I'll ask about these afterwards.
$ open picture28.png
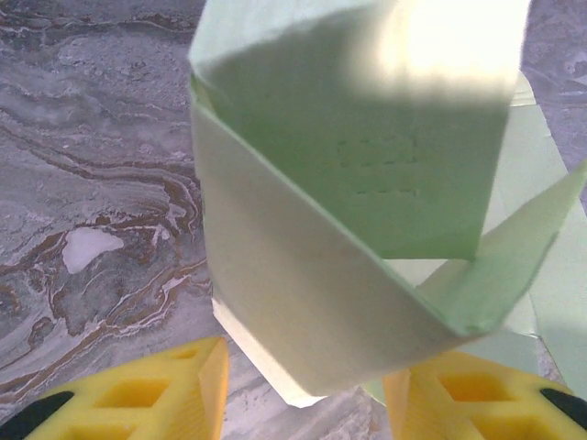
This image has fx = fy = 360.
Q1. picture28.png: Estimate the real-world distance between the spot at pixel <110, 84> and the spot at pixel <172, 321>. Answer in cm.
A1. Just about 13.1 centimeters.

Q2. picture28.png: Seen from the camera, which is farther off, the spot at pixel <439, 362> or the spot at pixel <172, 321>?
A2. The spot at pixel <172, 321> lies farther out.

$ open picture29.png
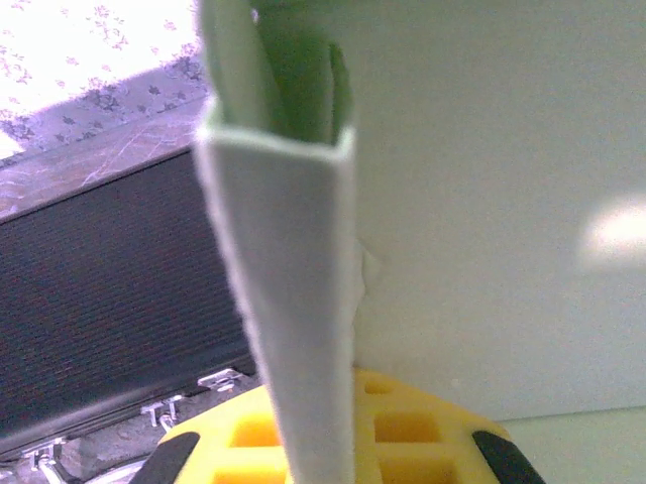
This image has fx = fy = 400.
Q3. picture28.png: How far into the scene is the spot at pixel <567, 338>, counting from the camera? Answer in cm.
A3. Approximately 15.7 centimeters.

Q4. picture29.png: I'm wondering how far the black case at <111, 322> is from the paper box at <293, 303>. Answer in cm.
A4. roughly 29.1 centimeters

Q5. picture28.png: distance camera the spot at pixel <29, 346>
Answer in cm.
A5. Around 12.1 centimeters.

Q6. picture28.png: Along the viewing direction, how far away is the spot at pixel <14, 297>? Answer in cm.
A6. 12.7 centimeters or so.

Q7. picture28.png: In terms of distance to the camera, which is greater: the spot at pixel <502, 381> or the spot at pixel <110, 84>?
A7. The spot at pixel <110, 84>.

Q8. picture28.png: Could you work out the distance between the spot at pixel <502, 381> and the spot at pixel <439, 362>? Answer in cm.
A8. Approximately 1.1 centimeters.

